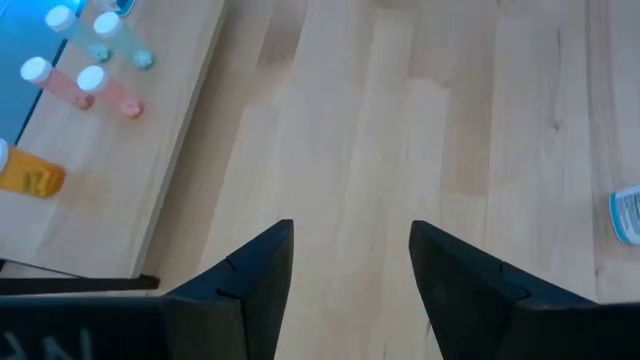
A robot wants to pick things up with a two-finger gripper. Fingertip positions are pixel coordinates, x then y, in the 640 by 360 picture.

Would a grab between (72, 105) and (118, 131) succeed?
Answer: No

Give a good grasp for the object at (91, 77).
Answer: [[97, 113], [130, 77]]

